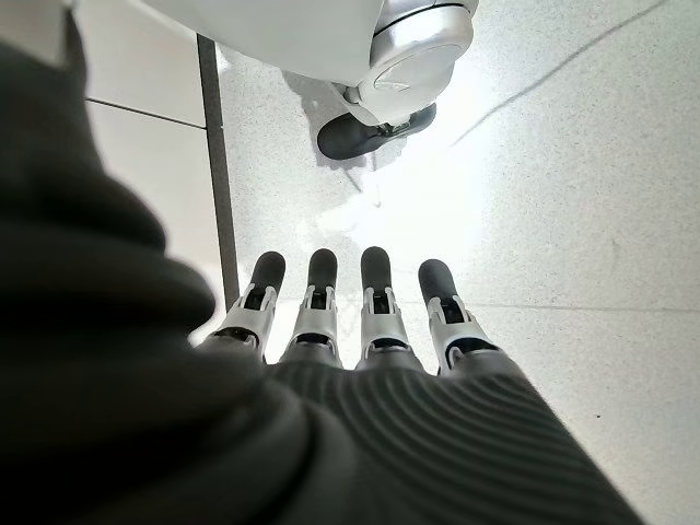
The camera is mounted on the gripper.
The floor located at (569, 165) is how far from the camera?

19.5 inches

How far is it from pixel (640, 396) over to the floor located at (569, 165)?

16.5 inches

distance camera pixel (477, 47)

19.0 inches

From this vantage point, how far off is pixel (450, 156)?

20.7 inches

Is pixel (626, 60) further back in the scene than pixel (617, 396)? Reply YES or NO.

NO

